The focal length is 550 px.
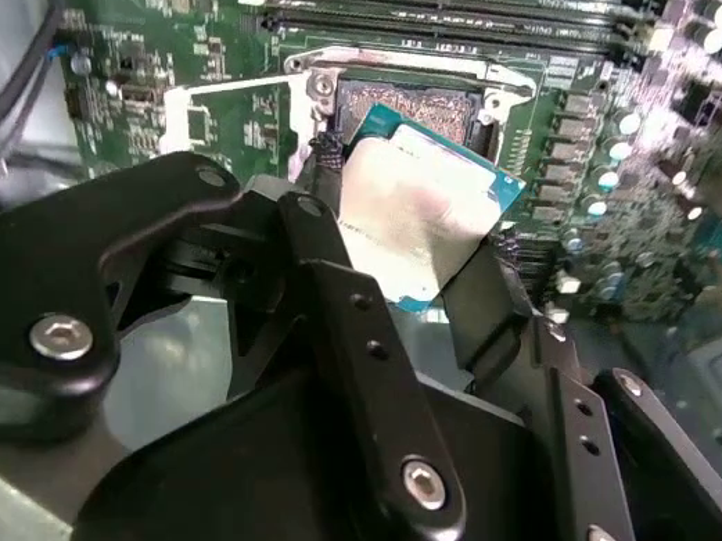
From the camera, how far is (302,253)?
3.75 inches

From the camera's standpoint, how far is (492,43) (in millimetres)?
210

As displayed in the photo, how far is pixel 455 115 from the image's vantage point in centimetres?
22.7

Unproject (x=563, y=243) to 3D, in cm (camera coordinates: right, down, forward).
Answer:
(9.7, -1.3, 26.4)

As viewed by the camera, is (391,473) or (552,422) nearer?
(391,473)

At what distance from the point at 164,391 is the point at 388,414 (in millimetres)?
189

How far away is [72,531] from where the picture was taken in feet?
0.180

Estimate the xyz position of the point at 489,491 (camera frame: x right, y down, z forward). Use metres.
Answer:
(0.017, 0.030, 0.075)

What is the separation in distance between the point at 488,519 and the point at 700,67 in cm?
22.0

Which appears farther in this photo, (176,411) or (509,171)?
(509,171)

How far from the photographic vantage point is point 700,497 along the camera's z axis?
3.50 inches

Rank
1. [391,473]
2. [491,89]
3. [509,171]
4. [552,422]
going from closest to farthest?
[391,473] → [552,422] → [491,89] → [509,171]

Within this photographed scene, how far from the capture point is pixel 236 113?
233 millimetres

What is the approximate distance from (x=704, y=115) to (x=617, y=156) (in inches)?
1.41

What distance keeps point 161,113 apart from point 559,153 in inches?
6.75

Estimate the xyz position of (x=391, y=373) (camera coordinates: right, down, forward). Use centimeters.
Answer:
(0.4, 1.4, 7.5)

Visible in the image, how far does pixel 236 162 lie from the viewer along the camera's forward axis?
247mm

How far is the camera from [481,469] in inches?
3.07

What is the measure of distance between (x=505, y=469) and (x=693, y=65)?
209mm

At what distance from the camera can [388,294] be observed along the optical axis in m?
0.162

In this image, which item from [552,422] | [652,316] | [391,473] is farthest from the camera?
[652,316]

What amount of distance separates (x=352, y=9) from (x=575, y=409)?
170mm
